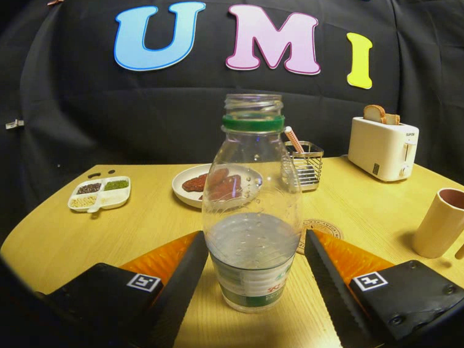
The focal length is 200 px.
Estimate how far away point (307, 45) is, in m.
0.617
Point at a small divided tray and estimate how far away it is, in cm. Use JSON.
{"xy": [92, 198], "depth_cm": 29.3}
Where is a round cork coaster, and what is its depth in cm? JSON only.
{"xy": [311, 224], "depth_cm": 29.5}
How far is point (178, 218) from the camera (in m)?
0.312
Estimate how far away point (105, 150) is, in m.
0.546
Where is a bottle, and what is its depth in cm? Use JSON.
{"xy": [251, 207], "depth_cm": 9.5}
